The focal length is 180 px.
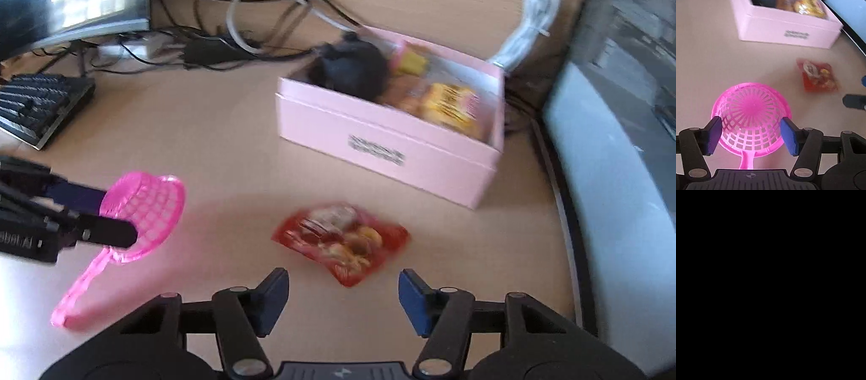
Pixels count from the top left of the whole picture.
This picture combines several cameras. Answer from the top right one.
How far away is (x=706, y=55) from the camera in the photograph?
0.783ft

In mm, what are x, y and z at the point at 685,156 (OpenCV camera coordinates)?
(-37, 29, 70)

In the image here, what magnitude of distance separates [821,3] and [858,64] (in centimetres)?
16.5

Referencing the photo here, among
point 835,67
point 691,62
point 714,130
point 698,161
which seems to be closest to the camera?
point 698,161

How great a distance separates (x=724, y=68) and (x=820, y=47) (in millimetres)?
211

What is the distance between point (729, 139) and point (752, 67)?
0.14 meters

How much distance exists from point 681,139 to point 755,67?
7.32 inches

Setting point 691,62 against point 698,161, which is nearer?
point 698,161

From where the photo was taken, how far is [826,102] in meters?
0.27

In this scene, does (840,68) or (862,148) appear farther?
(840,68)

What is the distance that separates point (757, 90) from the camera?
0.519 ft

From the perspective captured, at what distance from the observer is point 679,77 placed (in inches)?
8.02

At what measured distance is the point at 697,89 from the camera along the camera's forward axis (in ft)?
0.67

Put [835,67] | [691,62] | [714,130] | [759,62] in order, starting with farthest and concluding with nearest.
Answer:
[835,67]
[759,62]
[691,62]
[714,130]

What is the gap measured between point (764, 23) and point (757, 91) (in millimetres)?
156

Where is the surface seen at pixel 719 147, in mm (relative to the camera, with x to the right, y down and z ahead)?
(-52, 56, 176)

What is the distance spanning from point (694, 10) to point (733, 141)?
276 mm

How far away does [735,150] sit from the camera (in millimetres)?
139

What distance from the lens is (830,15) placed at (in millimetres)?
346

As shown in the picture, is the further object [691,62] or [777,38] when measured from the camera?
[777,38]

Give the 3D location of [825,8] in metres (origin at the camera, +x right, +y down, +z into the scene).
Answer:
(0.130, -0.190, 0.357)

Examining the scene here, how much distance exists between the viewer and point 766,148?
0.14 metres

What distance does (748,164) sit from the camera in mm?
135
